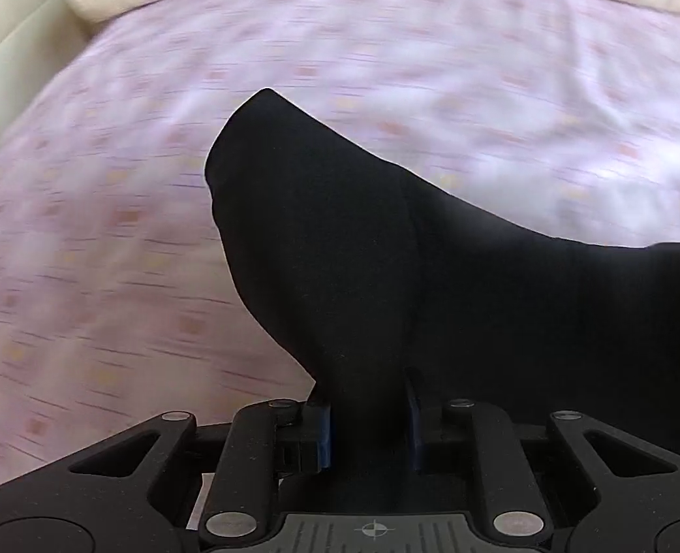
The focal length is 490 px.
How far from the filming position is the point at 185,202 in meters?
0.338

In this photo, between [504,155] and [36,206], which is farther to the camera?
[36,206]

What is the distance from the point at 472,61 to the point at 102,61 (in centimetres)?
43.2

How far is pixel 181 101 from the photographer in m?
0.412

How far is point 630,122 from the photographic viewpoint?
327 mm

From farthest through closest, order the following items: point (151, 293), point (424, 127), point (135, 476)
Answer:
point (424, 127)
point (151, 293)
point (135, 476)

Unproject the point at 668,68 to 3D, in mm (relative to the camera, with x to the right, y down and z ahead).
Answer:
(322, -207, 368)

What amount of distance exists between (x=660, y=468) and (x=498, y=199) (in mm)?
252

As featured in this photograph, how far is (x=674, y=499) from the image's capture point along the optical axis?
0.056m

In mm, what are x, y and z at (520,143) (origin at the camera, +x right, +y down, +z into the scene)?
(129, -96, 324)

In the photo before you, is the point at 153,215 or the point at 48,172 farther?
the point at 48,172

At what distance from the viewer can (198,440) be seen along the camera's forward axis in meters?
0.094

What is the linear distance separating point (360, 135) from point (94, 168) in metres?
0.233

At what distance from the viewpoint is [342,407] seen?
132 millimetres

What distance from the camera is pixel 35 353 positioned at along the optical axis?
0.286 m

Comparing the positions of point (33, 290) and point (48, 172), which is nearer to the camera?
point (33, 290)

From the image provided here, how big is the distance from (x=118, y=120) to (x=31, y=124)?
0.148 metres

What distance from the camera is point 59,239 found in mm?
341

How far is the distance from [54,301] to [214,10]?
1.330ft

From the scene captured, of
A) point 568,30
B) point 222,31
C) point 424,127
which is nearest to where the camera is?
point 424,127

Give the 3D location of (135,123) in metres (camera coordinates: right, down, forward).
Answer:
(-0.191, -0.139, 0.406)

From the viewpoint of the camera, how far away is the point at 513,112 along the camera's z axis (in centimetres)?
34.4

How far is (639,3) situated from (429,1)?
0.856ft
